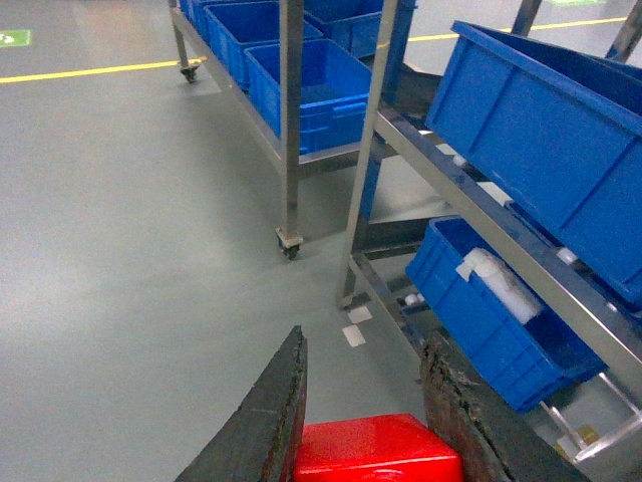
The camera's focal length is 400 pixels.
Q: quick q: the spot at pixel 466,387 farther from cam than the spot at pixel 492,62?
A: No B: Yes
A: A
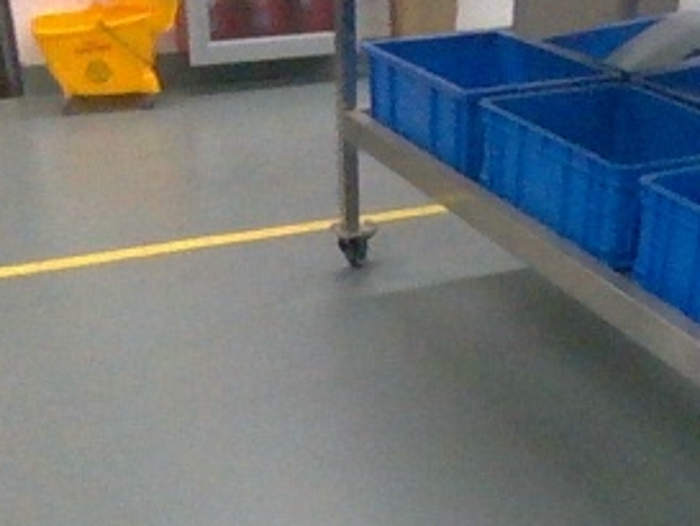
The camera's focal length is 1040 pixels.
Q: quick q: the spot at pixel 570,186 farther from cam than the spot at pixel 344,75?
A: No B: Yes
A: A
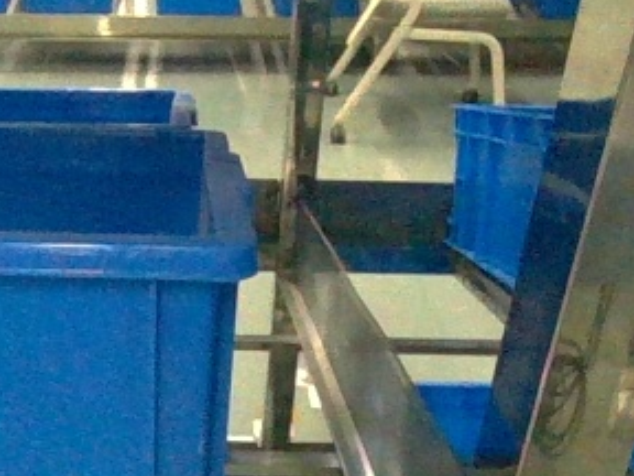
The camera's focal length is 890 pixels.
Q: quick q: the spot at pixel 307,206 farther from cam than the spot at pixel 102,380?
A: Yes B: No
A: A
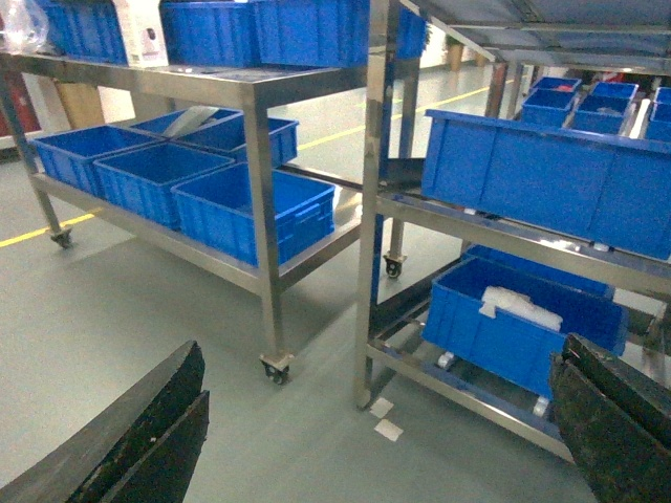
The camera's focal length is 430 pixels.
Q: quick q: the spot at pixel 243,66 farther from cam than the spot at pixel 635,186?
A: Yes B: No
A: A
